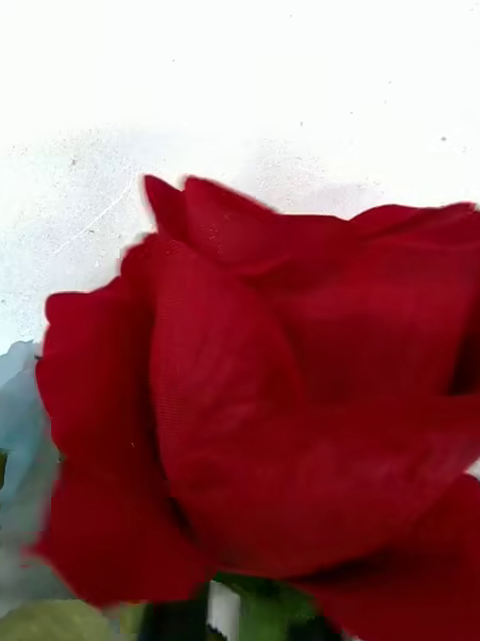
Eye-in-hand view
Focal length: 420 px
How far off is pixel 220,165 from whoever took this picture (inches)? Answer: 4.2 inches
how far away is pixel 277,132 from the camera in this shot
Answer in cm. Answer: 10.4 centimeters
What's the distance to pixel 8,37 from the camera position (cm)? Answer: 11.2 centimeters
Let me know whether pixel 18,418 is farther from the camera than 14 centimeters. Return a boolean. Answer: false
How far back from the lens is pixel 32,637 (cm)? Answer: 11.2 centimeters
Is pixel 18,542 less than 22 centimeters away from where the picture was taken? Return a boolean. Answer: true
